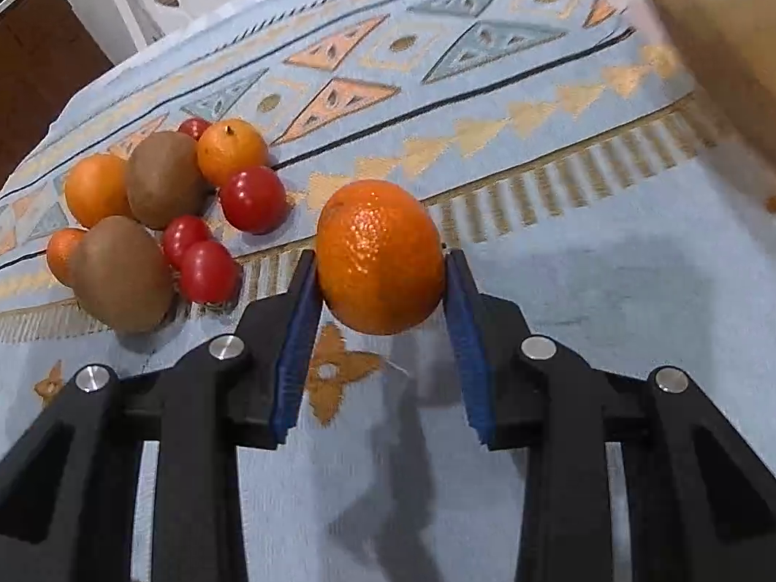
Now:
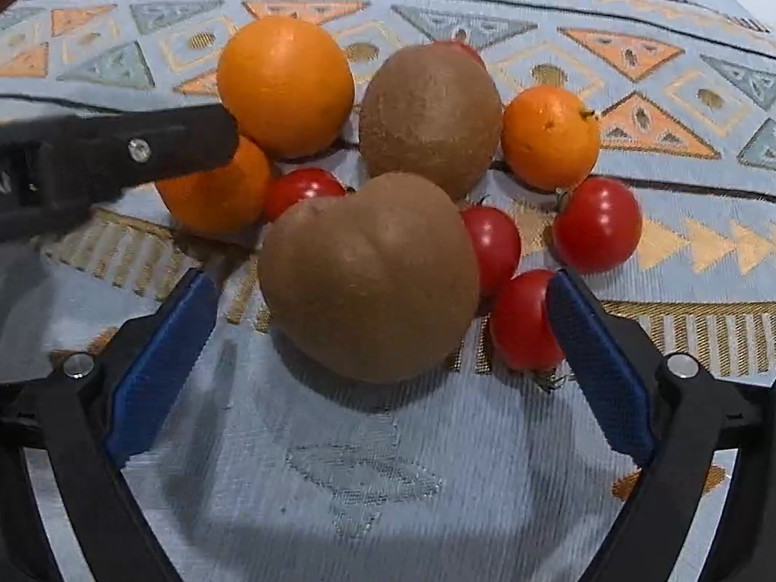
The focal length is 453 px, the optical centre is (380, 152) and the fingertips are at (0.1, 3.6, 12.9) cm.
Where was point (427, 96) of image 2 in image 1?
[139, 172]
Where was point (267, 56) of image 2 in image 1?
[81, 182]
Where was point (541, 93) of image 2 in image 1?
[210, 131]
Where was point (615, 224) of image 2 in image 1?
[252, 195]
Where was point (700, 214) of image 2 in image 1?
[371, 149]
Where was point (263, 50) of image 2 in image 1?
[79, 180]
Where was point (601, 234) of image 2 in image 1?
[245, 205]
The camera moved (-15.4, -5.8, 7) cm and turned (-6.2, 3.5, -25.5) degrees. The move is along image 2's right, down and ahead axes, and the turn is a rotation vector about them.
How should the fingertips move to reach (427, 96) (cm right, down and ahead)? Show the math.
In image 1: (139, 172)
Lens distortion: too large to triangulate
Depth by eye ≈ 15.2 cm
Right of the camera = (x - centre x) · depth / focal length = (427 - 380) · 15.2 / 453 = 1.6 cm
Down from the camera = (y - centre y) · depth / focal length = (96 - 152) · 15.2 / 453 = -1.9 cm
Offset = (right, down, depth) - fingertips = (1.6, -1.9, 15.2) - (0.1, 3.6, 12.9) = (1.5, -5.5, 2.3) cm
If I closed now, would that point be between the fingertips? no
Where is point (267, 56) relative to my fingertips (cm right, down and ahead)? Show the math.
In image 1: (81, 182)
Lens distortion: too large to triangulate
Depth by eye ≈ 15.9 cm
Right of the camera ≈ -4.1 cm
Down from the camera ≈ -3.5 cm
Offset = (right, down, depth) - fingertips = (-4.1, -3.5, 15.9) - (0.1, 3.6, 12.9) = (-4.2, -7.1, 3.0) cm
If I closed now, would that point be between the fingertips? no
